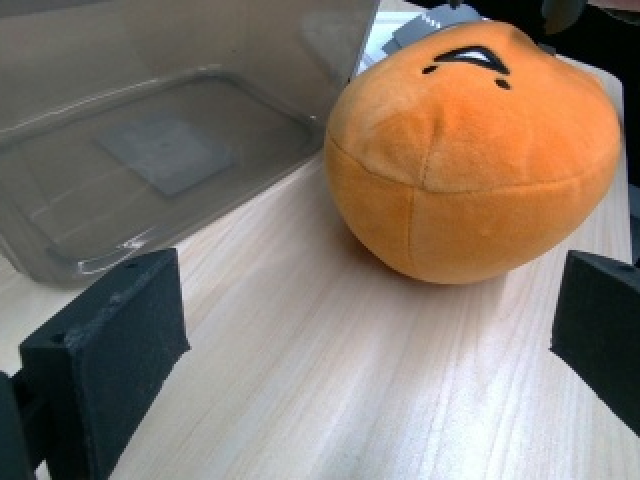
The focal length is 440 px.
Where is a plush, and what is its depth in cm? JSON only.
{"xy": [471, 163], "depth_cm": 14.5}
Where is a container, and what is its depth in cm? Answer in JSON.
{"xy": [109, 131], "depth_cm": 14.6}
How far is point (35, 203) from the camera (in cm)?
14.5
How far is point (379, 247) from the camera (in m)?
0.185
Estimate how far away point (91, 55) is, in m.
0.126
